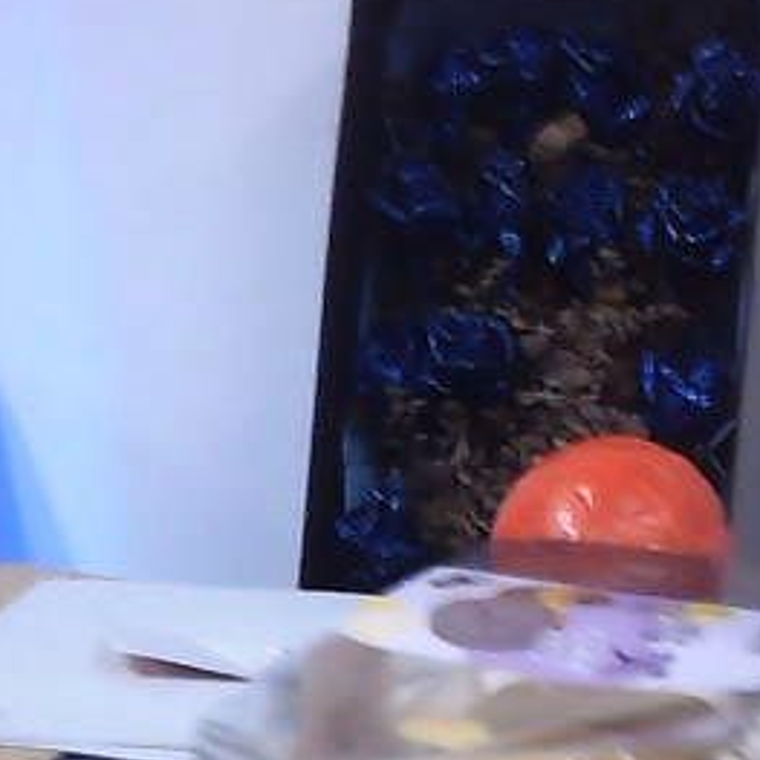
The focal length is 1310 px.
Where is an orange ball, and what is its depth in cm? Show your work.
Pixel: (614, 492)
Edge pixels: (516, 483), (717, 502)
Span in the image = sqrt((717 - 516)**2 + (502 - 483)**2) = 202 px
True span ~ 6.2 cm
Distance = focal length * true span / span in the image = 1310 * 6.2 / 202 = 40.2 cm
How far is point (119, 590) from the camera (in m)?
0.494
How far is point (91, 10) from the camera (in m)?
0.807
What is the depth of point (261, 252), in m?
0.808
